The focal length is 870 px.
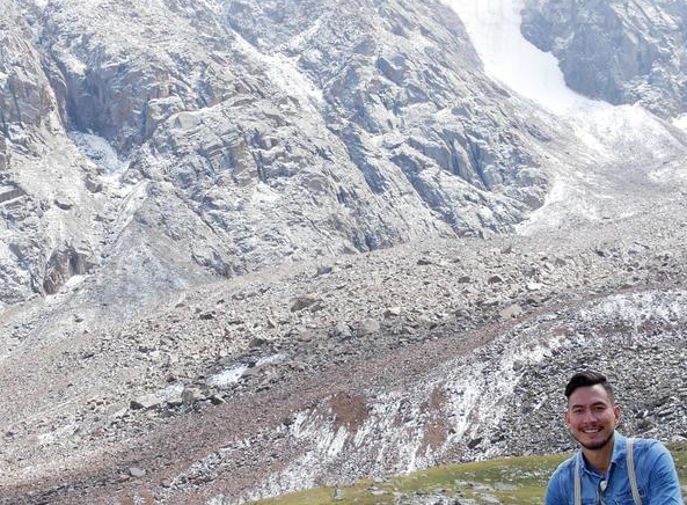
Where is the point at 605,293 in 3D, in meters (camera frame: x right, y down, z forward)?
(21.03, 3.56, 71.97)

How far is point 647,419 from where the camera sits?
165ft

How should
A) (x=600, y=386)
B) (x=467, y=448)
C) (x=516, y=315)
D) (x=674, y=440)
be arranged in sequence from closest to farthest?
(x=600, y=386)
(x=674, y=440)
(x=467, y=448)
(x=516, y=315)

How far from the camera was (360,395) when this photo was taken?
63331 mm

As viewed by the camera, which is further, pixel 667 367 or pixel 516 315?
pixel 516 315

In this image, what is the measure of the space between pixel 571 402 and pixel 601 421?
28 cm

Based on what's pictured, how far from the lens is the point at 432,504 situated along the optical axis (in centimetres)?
4112

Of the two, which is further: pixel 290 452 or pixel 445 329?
pixel 445 329

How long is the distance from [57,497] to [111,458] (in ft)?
30.5

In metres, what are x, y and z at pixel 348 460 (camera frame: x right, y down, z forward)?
(0.25, 13.90, 57.20)

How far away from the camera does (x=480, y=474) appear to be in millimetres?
45886

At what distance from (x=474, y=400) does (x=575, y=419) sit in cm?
5362

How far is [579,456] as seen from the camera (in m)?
7.62

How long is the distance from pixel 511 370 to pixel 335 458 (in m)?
14.2

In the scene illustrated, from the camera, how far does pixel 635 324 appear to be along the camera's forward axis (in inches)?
2536

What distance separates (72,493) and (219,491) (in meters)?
11.2

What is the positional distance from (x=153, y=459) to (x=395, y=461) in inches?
751

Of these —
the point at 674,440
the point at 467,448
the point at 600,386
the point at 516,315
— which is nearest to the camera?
the point at 600,386

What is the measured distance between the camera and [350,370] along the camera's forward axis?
72.4m

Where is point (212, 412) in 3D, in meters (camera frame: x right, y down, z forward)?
(-11.24, 13.86, 73.37)

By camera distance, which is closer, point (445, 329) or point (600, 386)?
point (600, 386)

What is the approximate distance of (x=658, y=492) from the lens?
280 inches

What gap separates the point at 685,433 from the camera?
4792 centimetres
